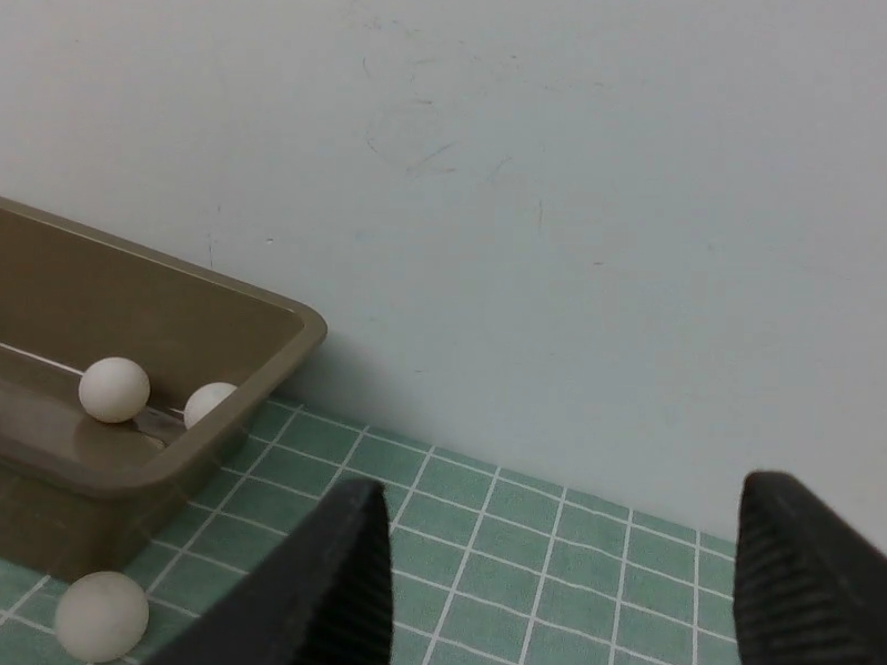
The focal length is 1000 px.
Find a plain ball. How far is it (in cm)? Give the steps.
Position in the image: (116, 389)
Edges: (90, 366), (137, 414)
Size in pixels = √((137 − 90)² + (414 − 366)²) = 67 px
True size ≈ 4.0 cm
Distance = focal length × true size / size in pixels = 1000 × 4.0 / 67 = 59.7 cm
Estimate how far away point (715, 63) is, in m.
0.580
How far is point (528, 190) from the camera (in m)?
0.627
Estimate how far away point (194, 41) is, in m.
0.627
